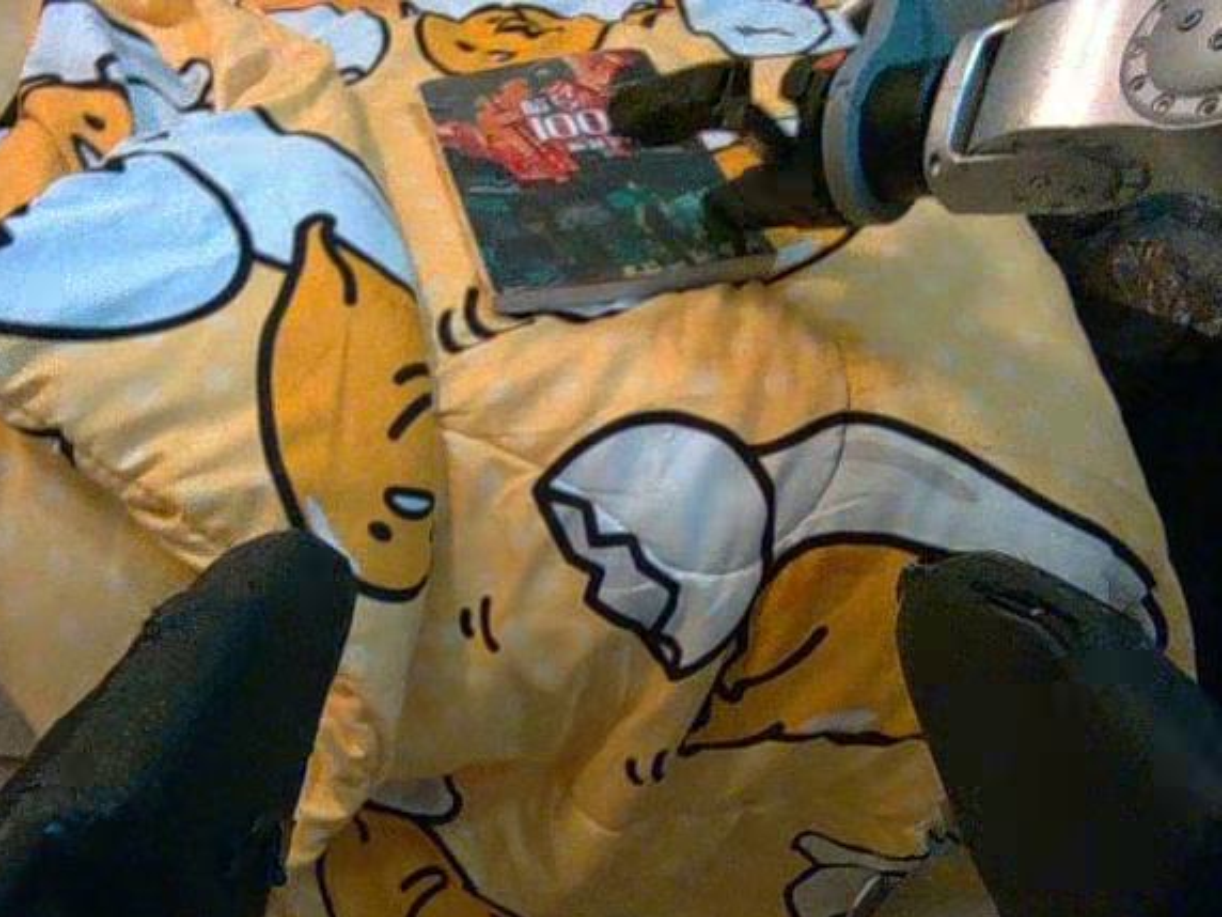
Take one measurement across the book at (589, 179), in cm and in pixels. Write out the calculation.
Actual size ~ 14.1 cm
Edge pixels: (459, 203), (711, 157)
Apparent size = sqrt((711 - 459)**2 + (203 - 157)**2) = 256 px
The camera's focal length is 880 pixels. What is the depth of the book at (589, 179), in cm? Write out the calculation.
Depth = focal length * actual size / apparent size = 880 * 14.1 / 256 = 48.5 cm
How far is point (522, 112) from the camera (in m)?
0.499
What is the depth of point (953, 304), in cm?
41.9
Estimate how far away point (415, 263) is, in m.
0.424
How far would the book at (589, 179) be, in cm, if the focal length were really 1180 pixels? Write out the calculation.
Depth = focal length * actual size / apparent size = 1180 * 14.1 / 256 = 65.0 cm
